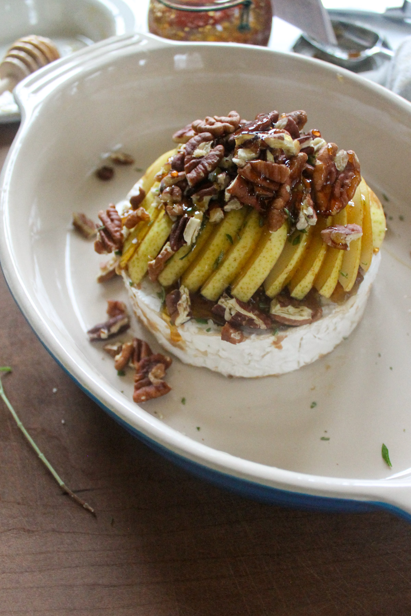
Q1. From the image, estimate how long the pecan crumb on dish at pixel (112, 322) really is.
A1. 2.3 cm.

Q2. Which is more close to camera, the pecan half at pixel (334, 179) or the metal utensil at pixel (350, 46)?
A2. The pecan half.

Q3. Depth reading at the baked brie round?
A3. 27.7 cm.

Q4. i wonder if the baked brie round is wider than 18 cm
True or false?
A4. False.

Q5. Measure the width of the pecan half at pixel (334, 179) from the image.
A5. 1.9 cm.

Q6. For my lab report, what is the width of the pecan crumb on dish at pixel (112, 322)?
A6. 1.1 cm.

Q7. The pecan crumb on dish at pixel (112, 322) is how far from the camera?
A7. 32.7 cm.

